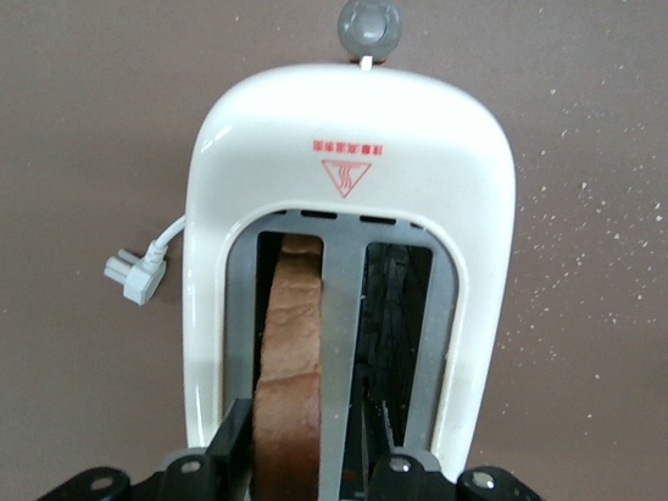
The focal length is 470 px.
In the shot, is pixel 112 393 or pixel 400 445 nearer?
pixel 400 445

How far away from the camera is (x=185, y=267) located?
18.3 centimetres

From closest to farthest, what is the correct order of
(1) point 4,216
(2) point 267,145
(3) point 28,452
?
(2) point 267,145 < (1) point 4,216 < (3) point 28,452

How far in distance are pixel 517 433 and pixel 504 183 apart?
0.29m

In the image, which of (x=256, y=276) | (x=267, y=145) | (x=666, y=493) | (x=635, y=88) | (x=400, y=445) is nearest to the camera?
(x=267, y=145)

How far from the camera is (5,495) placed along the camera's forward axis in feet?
1.43

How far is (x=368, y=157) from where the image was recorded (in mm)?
161

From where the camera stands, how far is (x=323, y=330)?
18.9 cm

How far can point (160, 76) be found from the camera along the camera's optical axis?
12.32 inches

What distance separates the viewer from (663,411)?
36.7 centimetres

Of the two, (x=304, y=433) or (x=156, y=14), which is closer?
(x=304, y=433)

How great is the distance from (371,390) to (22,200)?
0.979ft

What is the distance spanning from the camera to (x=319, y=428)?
0.410ft

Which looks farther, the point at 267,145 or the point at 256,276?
the point at 256,276

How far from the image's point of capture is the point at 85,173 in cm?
33.6

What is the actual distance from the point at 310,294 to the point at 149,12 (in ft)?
0.80

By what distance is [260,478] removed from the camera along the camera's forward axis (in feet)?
0.39

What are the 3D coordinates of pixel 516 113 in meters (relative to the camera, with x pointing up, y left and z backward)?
(0.090, -0.120, -0.307)

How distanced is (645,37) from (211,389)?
0.32 metres

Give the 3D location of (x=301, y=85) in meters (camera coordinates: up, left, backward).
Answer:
(0.056, 0.011, -0.160)

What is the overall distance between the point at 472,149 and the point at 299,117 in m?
0.06

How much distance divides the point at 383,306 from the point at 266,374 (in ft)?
0.24

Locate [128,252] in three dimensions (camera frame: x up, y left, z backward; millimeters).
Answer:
(-2, 152, -350)
